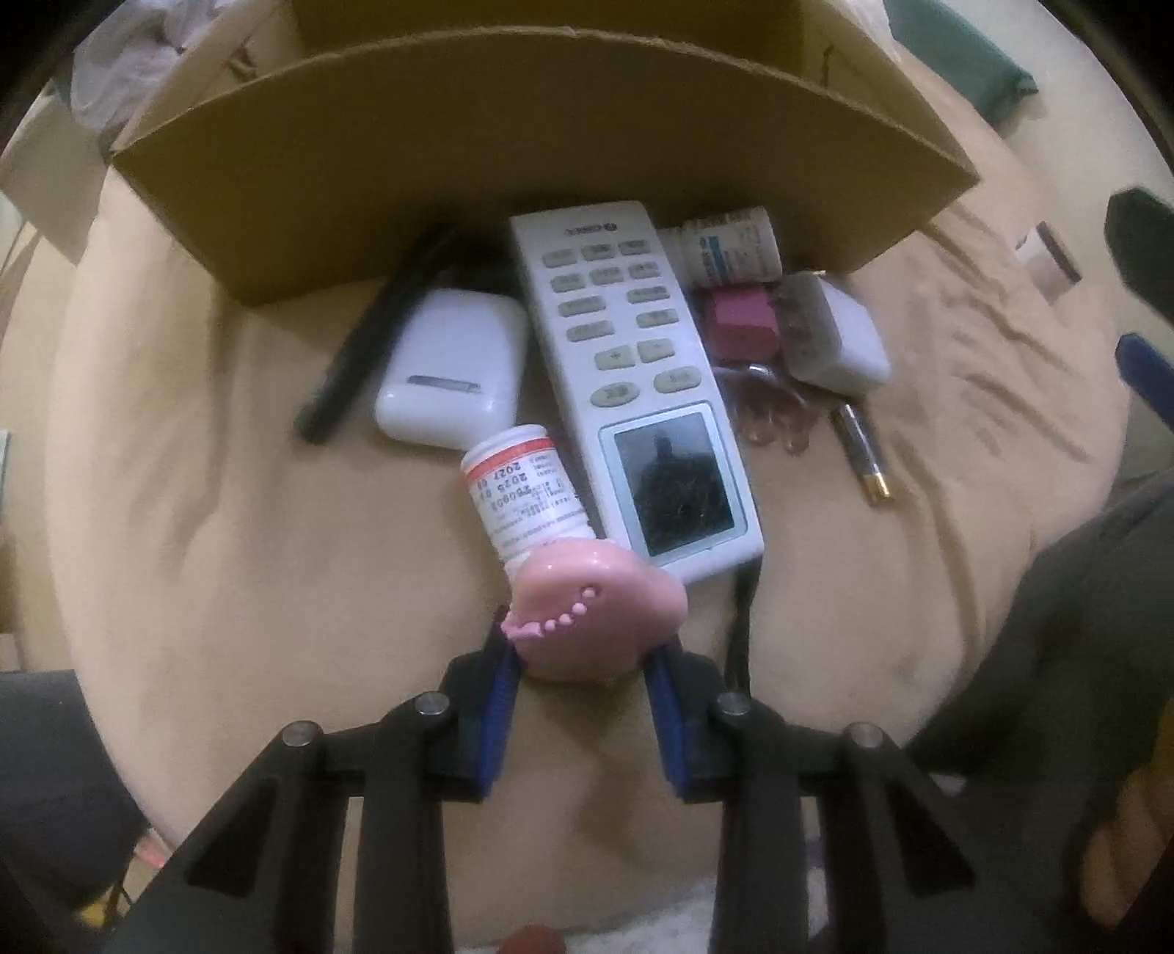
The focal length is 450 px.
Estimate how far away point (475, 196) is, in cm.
11.3
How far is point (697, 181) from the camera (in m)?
0.115
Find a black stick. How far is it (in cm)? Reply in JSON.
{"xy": [367, 345], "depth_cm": 12.4}
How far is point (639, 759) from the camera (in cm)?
12.8
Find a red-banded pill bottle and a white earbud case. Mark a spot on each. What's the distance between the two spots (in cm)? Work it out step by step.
Red-banded pill bottle: pixel (524, 495), depth ≈ 11.5 cm
White earbud case: pixel (451, 367), depth ≈ 12.5 cm
Difference across the image ≈ 4.5 cm
Depth difference = 12.5 - 11.5 = 1.0 cm
Distance = sqrt(difference across the image^2 + depth difference^2) = sqrt(4.5^2 + 1.0^2) = 4.6 cm
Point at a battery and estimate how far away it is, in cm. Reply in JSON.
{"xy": [862, 462], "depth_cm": 15.9}
